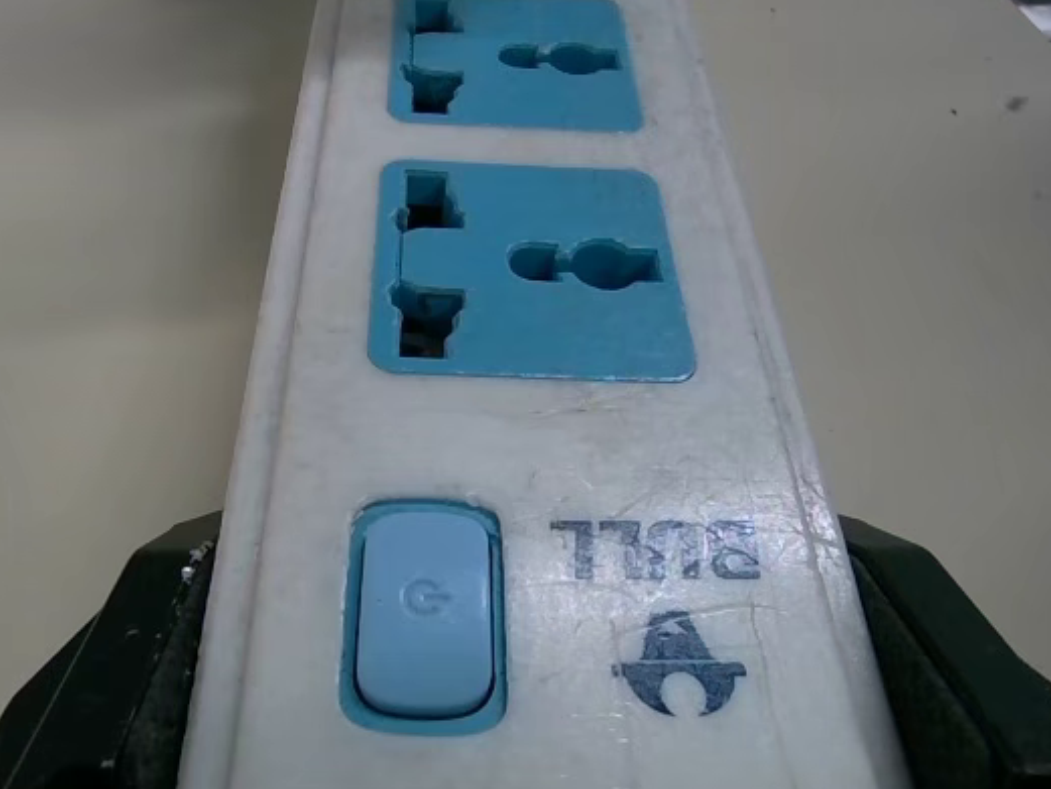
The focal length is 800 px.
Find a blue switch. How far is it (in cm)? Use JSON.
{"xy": [426, 640], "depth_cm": 6.5}
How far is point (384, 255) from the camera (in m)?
0.087
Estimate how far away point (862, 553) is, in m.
0.074
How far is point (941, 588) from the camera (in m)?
0.069
